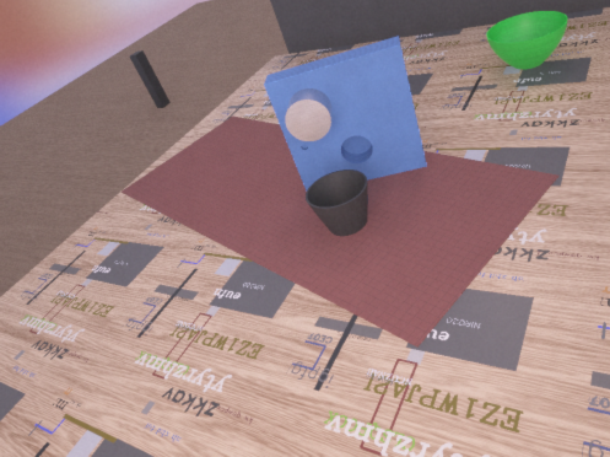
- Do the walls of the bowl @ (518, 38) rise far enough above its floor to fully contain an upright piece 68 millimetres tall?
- nope
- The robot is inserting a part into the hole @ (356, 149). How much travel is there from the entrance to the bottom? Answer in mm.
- roughly 21 millimetres
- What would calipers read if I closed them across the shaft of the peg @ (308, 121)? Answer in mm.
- roughly 47 millimetres
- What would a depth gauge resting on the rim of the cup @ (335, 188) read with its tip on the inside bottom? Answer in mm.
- roughly 39 millimetres
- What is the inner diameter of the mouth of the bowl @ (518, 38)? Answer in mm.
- roughly 96 millimetres
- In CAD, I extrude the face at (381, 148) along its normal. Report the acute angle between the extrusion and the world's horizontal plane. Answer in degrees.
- roughly 0°
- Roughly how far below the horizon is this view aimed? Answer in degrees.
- roughly 35°
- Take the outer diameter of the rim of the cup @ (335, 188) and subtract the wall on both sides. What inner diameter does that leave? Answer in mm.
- roughly 61 millimetres
